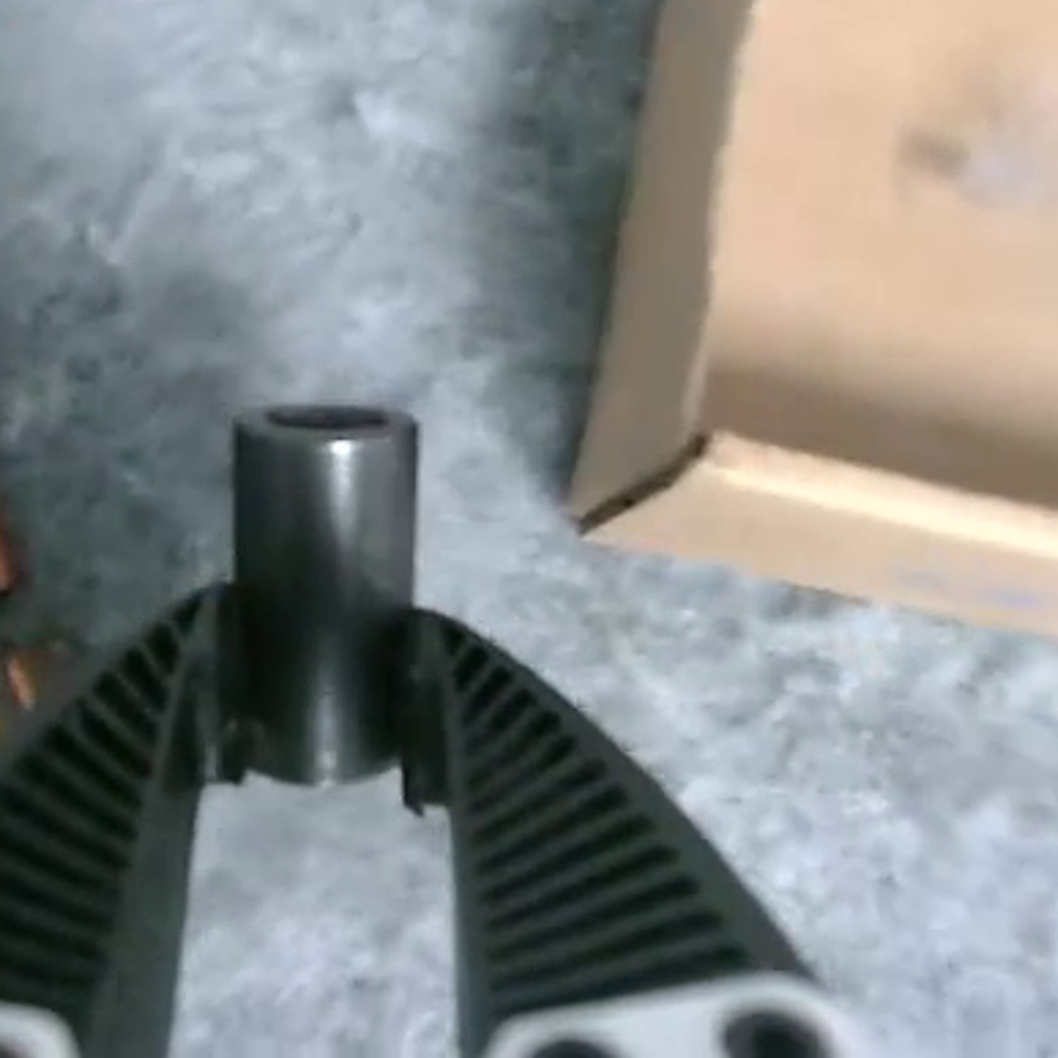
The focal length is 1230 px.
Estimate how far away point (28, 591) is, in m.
0.16
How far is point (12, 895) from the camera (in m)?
0.09
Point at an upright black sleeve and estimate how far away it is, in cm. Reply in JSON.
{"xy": [321, 539], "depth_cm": 12.2}
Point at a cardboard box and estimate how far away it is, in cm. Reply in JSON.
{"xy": [960, 157], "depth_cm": 18.3}
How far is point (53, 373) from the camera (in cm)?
16.8
